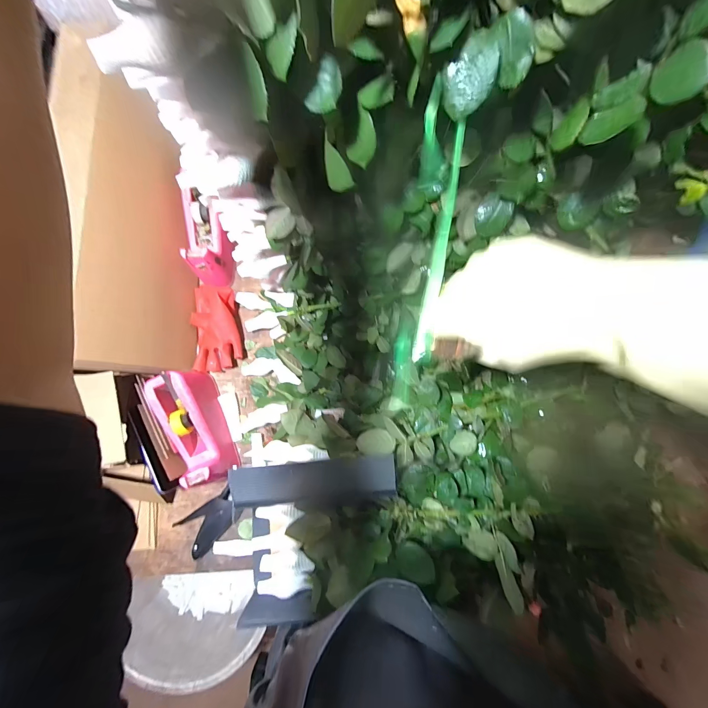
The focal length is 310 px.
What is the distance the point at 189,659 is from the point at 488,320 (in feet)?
4.938

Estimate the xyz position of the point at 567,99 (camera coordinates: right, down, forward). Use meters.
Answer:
(0.213, -0.254, 0.309)

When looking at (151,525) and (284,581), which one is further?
(151,525)

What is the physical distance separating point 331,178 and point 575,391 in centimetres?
45.0

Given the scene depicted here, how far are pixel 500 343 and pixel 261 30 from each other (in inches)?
11.58

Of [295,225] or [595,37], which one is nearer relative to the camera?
[595,37]

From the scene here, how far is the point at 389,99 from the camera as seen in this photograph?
25.3cm

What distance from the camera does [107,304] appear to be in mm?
453

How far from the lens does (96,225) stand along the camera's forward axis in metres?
0.448

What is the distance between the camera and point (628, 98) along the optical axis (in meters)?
0.259

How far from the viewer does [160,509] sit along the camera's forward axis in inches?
22.65

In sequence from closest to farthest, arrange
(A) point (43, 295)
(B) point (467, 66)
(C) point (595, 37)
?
(A) point (43, 295) → (B) point (467, 66) → (C) point (595, 37)

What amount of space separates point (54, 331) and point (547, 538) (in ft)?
1.898

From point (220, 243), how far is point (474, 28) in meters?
0.484

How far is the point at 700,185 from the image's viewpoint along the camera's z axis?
0.392 m

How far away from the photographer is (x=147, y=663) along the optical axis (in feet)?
3.398

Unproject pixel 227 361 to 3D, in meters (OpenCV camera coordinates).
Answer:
(-0.244, 0.015, 0.594)

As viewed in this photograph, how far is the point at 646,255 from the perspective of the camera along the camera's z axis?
2.189 ft

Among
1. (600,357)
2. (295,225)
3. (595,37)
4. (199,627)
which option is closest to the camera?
(600,357)

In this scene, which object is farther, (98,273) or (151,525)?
(151,525)

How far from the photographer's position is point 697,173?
39.3 centimetres

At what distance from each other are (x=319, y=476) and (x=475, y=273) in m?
0.300

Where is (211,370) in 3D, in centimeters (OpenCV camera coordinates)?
(-27.3, 3.1, 59.3)
